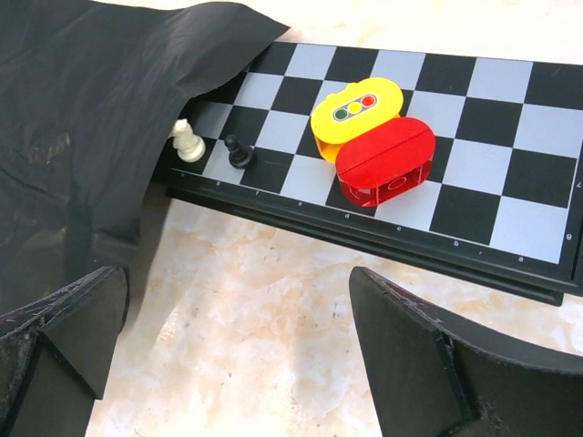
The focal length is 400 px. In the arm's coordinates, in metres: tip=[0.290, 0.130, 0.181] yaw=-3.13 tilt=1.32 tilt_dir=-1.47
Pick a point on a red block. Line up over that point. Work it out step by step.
Red block: pixel (384, 158)
Spot straight below the gripper: (309, 338)
Offset right in the picture ≈ 0.067 m
Offset up in the picture ≈ 0.097 m
Picture right, in the arm's axes = (cos(yaw), sin(yaw)) = (cos(-3.13), sin(-3.13)) = (-1.000, -0.012)
Picture up, in the arm's axes = (-sin(yaw), cos(yaw)) = (0.012, -1.000)
Move = offset right × picture right + offset up × picture up = 0.067 × (-1.000, -0.012) + 0.097 × (0.012, -1.000) = (-0.066, -0.098) m
New position = tip + move = (0.290, 0.130) + (-0.066, -0.098) = (0.224, 0.032) m
Length of the move = √((-0.066)² + (-0.098)²) = 0.118 m
Already lined up (within 0.02 m)? 0.118 ≥ 0.02, so no
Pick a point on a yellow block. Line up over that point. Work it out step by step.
Yellow block: pixel (355, 109)
Spot straight below the gripper: (309, 338)
Offset right in the picture ≈ 0.054 m
Offset up in the picture ≈ 0.138 m
Picture right, in the arm's axes = (cos(yaw), sin(yaw)) = (cos(-3.13), sin(-3.13)) = (-1.000, -0.012)
Picture up, in the arm's axes = (-sin(yaw), cos(yaw)) = (0.012, -1.000)
Move = offset right × picture right + offset up × picture up = 0.054 × (-1.000, -0.012) + 0.138 × (0.012, -1.000) = (-0.052, -0.139) m
New position = tip + move = (0.290, 0.130) + (-0.052, -0.139) = (0.238, -0.009) m
Length of the move = √((-0.052)² + (-0.139)²) = 0.148 m
Already lined up (within 0.02 m)? 0.148 ≥ 0.02, so no
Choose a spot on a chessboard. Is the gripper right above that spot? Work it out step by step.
Chessboard: pixel (495, 225)
Spot straight below the gripper: (309, 338)
Offset right in the picture ≈ 0.128 m
Offset up in the picture ≈ 0.058 m
Picture right, in the arm's axes = (cos(yaw), sin(yaw)) = (cos(-3.13), sin(-3.13)) = (-1.000, -0.012)
Picture up, in the arm's axes = (-sin(yaw), cos(yaw)) = (0.012, -1.000)
Move = offset right × picture right + offset up × picture up = 0.128 × (-1.000, -0.012) + 0.058 × (0.012, -1.000) = (-0.127, -0.060) m
New position = tip + move = (0.290, 0.130) + (-0.127, -0.060) = (0.163, 0.070) m
Length of the move = √((-0.127)² + (-0.060)²) = 0.140 m
Lined up (within 0.02 m)? 0.140 ≥ 0.02, so no
